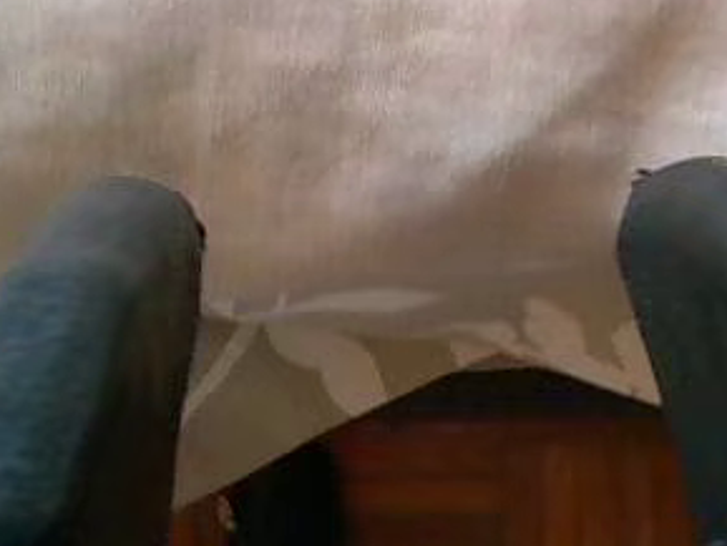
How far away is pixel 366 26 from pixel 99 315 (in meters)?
0.076

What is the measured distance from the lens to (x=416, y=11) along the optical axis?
133 mm

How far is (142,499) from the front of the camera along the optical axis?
0.073 meters

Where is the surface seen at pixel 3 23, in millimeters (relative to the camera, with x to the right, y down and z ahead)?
(-47, -32, 133)

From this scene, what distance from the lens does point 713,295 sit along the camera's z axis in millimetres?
80

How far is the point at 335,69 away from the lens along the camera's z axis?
0.446ft

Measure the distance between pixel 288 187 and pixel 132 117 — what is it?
0.023m

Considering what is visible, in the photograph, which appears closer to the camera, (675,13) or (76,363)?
(76,363)

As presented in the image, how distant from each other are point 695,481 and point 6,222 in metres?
0.101

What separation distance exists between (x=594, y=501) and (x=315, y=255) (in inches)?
23.86

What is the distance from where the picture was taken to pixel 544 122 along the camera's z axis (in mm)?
136

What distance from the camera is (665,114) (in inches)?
5.31

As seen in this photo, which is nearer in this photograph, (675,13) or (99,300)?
(99,300)

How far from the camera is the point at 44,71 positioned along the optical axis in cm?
13.4

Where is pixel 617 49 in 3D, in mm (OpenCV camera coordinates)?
(33, -29, 132)

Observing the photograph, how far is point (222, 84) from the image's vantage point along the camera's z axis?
137 millimetres

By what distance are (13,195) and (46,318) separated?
7.8 centimetres

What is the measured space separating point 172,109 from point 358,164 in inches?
1.03

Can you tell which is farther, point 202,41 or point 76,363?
point 202,41

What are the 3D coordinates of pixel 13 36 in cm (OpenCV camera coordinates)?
(-4.5, -3.0, 13.3)

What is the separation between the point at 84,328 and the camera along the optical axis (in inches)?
2.66
